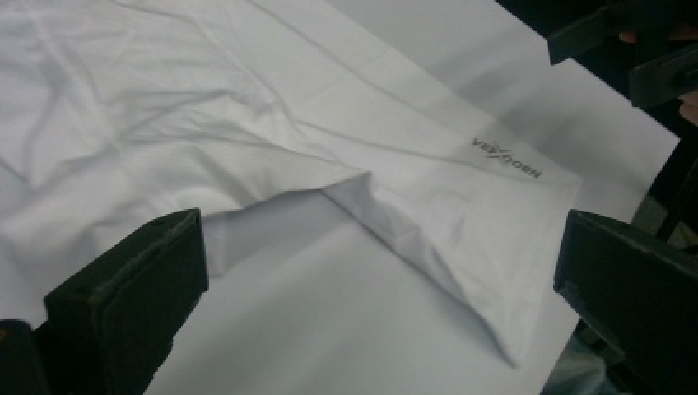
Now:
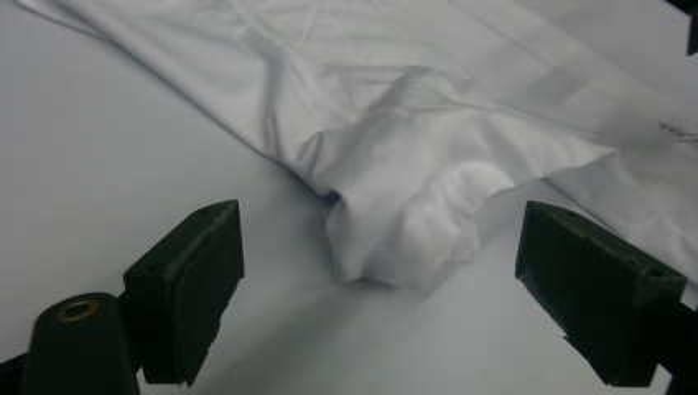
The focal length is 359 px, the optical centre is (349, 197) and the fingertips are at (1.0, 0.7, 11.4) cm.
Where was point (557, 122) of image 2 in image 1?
[363, 142]
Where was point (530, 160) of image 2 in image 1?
[249, 185]
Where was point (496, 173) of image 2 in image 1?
[219, 197]
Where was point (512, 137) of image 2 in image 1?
[228, 165]
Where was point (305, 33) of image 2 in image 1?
[113, 59]
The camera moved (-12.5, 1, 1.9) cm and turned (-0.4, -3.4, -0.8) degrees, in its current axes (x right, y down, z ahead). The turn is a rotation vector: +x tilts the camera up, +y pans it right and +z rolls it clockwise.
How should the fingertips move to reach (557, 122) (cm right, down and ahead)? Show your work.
In image 1: (363, 142)
Lens distortion: small
With the camera's turn undone = (363, 142) rotated by (0.4, 3.4, 0.8) degrees = (385, 140)
Disparity in x = 385 − 557 = -172 px
Pixels from centre = 385 − 349 = 36 px
Depth = (focal length × move right − pixels from centre × move ahead) / disparity = (359 × (-12.5) − 36 × 1.9) / (-172) = (-4487.5 − 68.4) / (-172) = -4555.9 / (-172) = 26.5 cm
Right of the camera ≈ 15.5 cm
Down from the camera ≈ -5.6 cm
Offset = (right, down, depth) − fingertips = (15.5, -5.6, 26.5) − (1.0, 0.7, 11.4) = (14.5, -6.3, 15.1) cm
Between the fingers? no
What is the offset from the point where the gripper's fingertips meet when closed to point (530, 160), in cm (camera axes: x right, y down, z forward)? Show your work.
In image 1: (249, 185)
Lens distortion: small
With the camera's turn undone = (249, 185) rotated by (0.4, 3.4, 0.8) degrees = (272, 181)
Disparity in x = 272 − 530 = -258 px
Pixels from centre = 272 − 349 = -77 px
Depth = (focal length × move right − pixels from centre × move ahead) / disparity = (359 × (-12.5) − (-77) × 1.9) / (-258) = (-4487.5 − (-146.3)) / (-258) = -4341.2 / (-258) = 16.8 cm
Right of the camera = (x − centre x) × depth / focal length = (530 − 349) × 16.8 / 359 = 8.5 cm
Down from the camera = (y − centre y) × depth / focal length = (160 − 197) × 16.8 / 359 = -1.7 cm
Offset = (right, down, depth) − fingertips = (8.5, -1.7, 16.8) − (1.0, 0.7, 11.4) = (7.5, -2.4, 5.4) cm
Between the fingers? no
